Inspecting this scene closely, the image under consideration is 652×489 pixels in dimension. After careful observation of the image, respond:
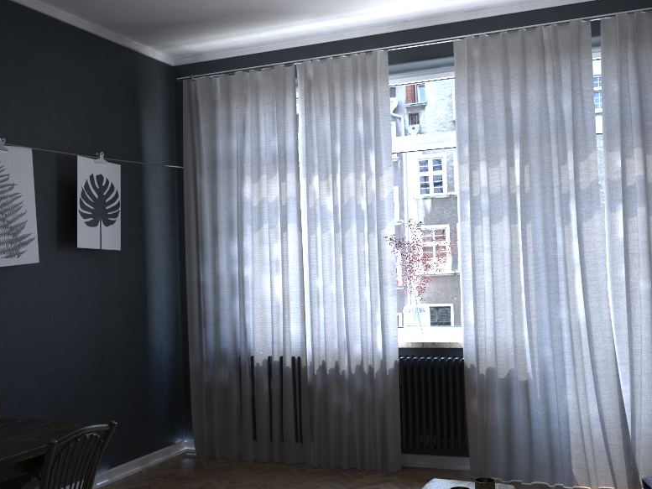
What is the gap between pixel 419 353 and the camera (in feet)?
16.3

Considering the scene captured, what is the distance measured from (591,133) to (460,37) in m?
1.03

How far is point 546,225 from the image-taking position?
443 cm

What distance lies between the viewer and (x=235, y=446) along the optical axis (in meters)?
5.31

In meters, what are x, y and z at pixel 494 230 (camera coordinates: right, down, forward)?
(1.04, -0.09, 4.56)

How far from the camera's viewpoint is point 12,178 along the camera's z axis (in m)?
4.19

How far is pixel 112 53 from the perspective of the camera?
16.9 ft

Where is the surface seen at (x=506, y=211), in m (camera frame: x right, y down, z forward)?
(1.12, -0.20, 4.58)

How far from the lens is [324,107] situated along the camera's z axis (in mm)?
5087

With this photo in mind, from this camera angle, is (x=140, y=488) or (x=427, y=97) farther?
(x=427, y=97)

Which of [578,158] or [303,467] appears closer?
[578,158]

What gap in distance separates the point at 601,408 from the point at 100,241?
323 cm

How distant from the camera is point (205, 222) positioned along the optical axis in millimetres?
5497

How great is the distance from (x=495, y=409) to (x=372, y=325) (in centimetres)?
95

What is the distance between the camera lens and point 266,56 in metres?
5.47

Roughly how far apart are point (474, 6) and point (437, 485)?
325cm

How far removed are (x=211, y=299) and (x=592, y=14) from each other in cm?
318

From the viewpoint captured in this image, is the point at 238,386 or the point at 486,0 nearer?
the point at 486,0

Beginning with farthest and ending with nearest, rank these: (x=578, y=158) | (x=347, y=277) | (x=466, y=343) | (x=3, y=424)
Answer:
(x=347, y=277), (x=466, y=343), (x=578, y=158), (x=3, y=424)

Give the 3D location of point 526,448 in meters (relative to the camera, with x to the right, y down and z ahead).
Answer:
(1.21, 1.23, 4.44)

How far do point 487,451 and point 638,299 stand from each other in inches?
51.5

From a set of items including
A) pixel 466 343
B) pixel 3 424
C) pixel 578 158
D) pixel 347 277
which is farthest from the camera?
pixel 347 277

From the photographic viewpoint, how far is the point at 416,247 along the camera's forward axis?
17.1ft
